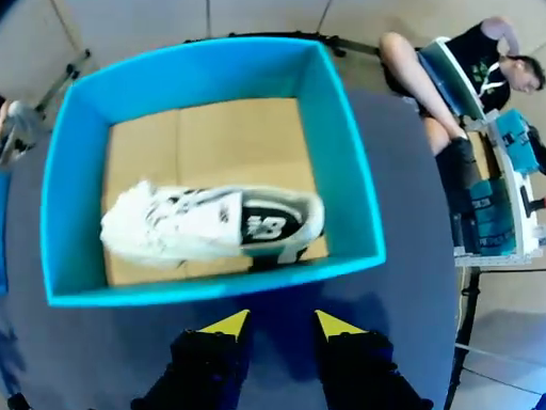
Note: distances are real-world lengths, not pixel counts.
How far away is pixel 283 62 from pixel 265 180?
18.6 centimetres

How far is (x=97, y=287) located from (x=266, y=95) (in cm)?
41.2

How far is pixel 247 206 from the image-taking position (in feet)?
0.732

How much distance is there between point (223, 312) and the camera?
29.1 centimetres

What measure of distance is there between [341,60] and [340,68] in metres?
0.129

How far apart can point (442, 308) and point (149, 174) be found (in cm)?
61.1

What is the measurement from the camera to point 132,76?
23.8 centimetres

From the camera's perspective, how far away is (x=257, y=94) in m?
0.357

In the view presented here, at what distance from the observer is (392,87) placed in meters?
0.826

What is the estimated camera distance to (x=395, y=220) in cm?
36.1

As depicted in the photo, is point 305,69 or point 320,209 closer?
point 320,209

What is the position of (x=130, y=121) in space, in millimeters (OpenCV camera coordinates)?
(-257, -158, 328)

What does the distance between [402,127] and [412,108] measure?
0.093 metres

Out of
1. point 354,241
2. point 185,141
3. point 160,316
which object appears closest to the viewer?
point 354,241

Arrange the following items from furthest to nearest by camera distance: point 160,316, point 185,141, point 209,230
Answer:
point 185,141
point 160,316
point 209,230

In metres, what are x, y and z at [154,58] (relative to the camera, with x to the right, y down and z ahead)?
(-0.159, -0.200, 0.222)

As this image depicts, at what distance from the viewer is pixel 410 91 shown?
0.681 m

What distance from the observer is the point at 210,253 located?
0.207m

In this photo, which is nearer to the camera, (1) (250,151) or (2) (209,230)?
(2) (209,230)

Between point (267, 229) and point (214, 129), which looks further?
point (214, 129)

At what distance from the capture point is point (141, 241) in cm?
20.7

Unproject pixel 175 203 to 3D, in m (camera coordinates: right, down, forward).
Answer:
(-0.101, -0.003, 0.217)

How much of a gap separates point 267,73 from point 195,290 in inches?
12.33
